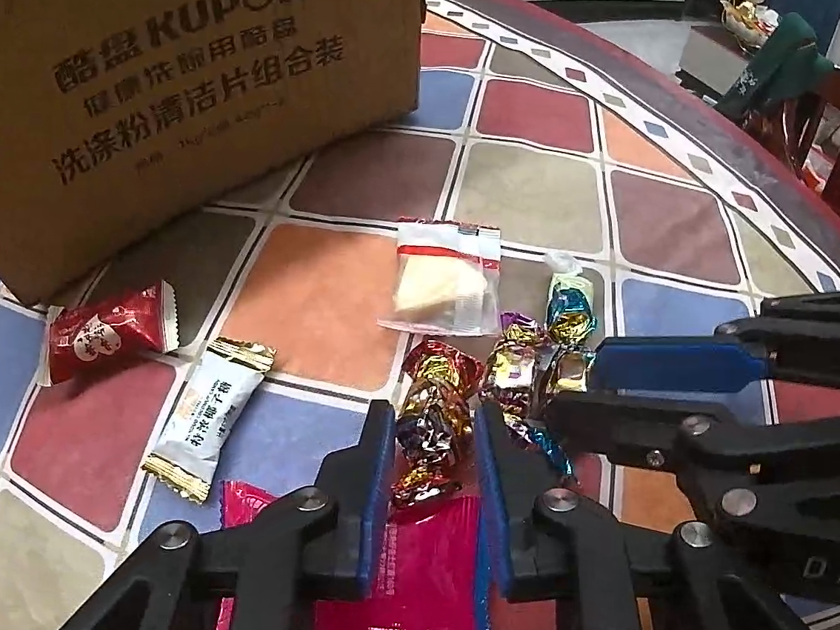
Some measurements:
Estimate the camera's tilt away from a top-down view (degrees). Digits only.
33
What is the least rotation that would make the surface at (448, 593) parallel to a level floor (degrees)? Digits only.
14
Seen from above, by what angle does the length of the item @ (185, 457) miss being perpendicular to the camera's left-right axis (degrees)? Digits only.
17
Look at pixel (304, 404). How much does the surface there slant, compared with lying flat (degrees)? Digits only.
0
